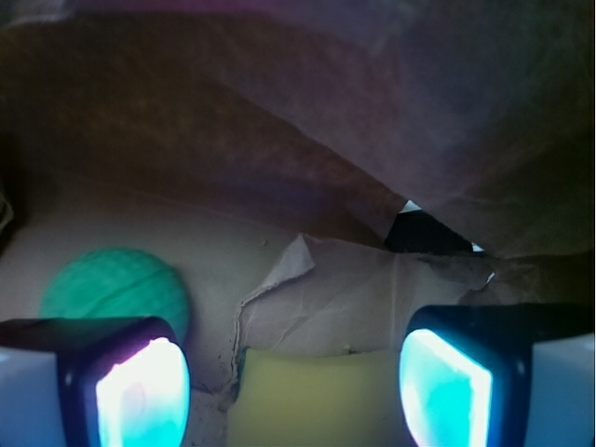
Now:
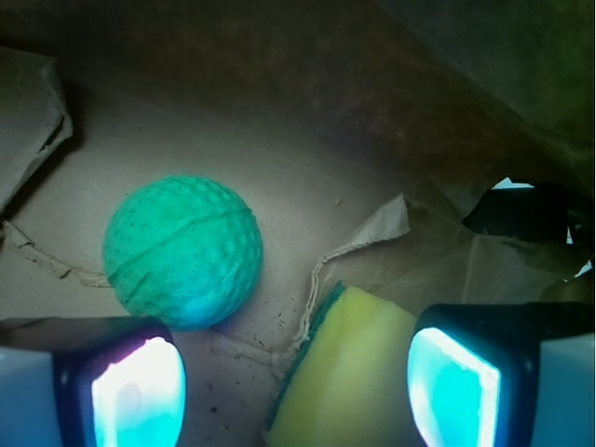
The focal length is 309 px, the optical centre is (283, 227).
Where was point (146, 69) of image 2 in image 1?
[76, 146]
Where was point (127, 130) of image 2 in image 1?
[64, 204]
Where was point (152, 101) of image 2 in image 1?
[84, 173]
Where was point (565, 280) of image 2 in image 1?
[476, 289]
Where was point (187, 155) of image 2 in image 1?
[121, 218]
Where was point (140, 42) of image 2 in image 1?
[66, 124]
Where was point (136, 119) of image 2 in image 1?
[71, 192]
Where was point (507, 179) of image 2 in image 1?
[410, 201]
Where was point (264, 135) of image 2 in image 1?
[189, 191]
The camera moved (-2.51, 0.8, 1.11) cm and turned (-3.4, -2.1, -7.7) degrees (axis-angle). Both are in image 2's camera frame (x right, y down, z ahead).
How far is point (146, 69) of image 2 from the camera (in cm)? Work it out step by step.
In image 1: (76, 146)
Lens distortion: too large to triangulate
Estimated depth: about 11.6 cm
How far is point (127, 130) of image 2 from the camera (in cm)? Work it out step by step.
In image 1: (64, 204)
Lens distortion: too large to triangulate
Estimated depth: about 11.6 cm
